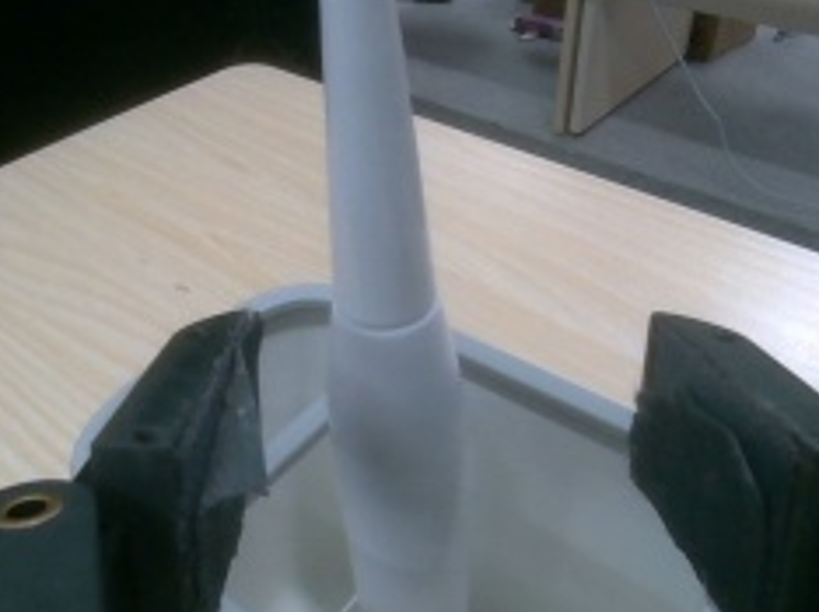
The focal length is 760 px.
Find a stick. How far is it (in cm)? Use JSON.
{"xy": [383, 330], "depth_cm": 11.4}
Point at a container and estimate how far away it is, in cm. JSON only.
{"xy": [551, 386], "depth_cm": 15.6}
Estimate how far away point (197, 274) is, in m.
0.38
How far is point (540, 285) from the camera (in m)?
0.37
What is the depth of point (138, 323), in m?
0.35
